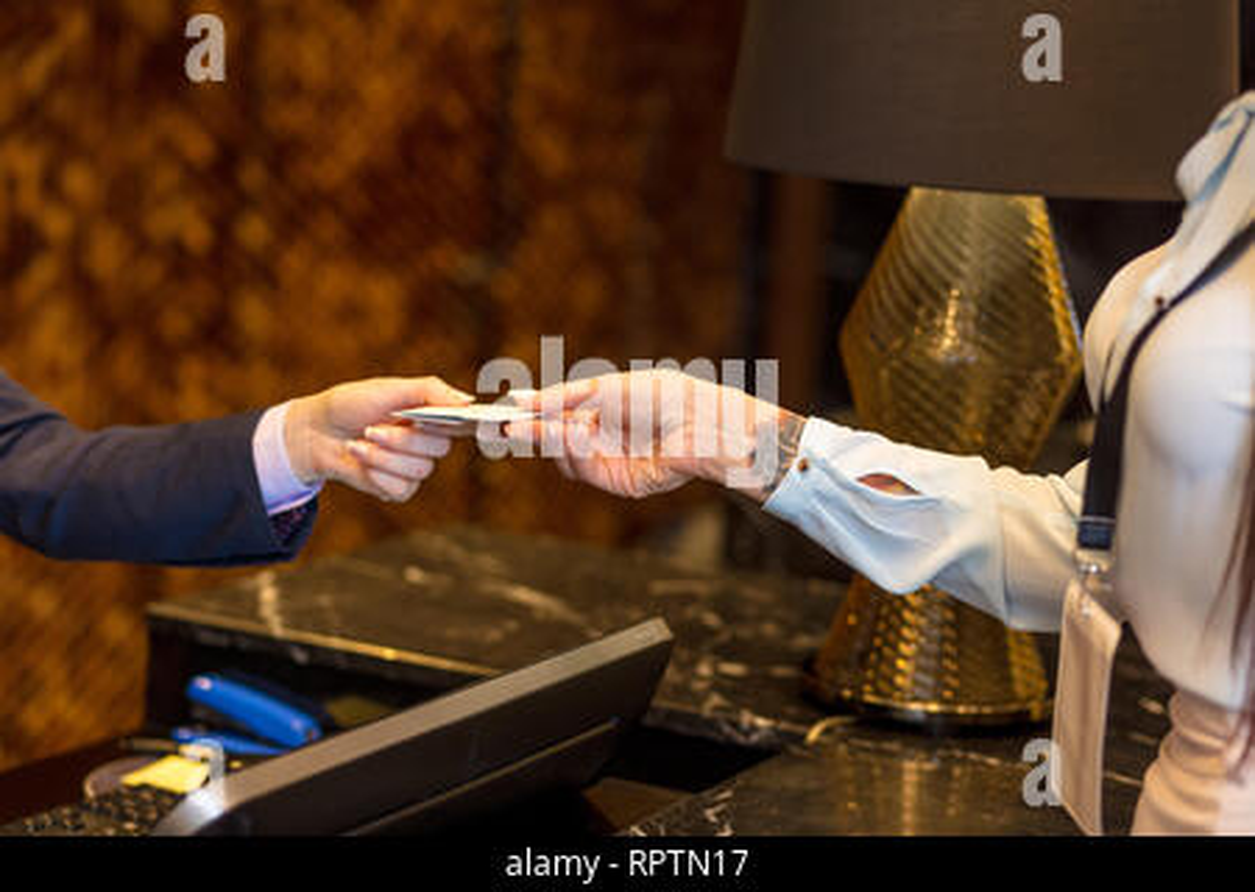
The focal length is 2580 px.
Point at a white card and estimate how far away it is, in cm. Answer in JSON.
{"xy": [467, 413], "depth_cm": 156.6}
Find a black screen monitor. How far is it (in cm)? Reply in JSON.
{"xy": [447, 754], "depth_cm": 154.1}
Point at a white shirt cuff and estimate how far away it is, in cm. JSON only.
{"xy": [277, 466], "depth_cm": 179.6}
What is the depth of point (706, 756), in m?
1.919
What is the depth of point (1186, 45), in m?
1.701
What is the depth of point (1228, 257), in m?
1.304
